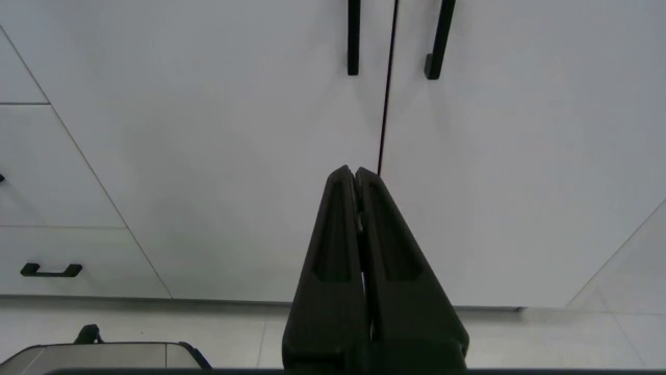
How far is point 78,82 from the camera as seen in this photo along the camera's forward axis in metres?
0.35

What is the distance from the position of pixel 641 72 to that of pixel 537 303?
43.1cm

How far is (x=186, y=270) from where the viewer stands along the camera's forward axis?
0.58 meters

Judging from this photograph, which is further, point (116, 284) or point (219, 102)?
point (116, 284)

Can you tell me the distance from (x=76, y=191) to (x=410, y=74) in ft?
1.52

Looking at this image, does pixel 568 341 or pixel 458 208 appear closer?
pixel 458 208

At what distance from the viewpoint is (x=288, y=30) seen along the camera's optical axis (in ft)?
1.01

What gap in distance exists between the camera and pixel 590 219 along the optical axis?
18.02 inches

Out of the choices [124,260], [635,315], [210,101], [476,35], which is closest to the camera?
[476,35]

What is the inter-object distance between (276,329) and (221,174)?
40.3cm

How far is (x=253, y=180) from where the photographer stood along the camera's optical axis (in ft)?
1.42

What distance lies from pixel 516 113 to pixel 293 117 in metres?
0.23

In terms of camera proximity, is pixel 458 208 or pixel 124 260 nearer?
pixel 458 208

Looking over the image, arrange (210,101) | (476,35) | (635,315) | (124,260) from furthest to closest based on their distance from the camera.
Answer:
(635,315)
(124,260)
(210,101)
(476,35)

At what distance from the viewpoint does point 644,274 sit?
75.6cm

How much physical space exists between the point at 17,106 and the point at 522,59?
0.54m

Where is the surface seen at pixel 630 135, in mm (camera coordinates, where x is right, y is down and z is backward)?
(322, -60, -368)

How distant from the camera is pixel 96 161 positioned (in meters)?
0.43

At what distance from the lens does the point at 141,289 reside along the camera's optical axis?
24.92 inches

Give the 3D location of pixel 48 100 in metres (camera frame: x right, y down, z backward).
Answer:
(-0.315, -0.101, -0.374)

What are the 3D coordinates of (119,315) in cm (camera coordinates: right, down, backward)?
(-45.6, 26.3, -72.4)

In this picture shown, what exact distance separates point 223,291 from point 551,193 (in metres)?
0.54

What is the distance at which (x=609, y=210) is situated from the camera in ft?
1.47
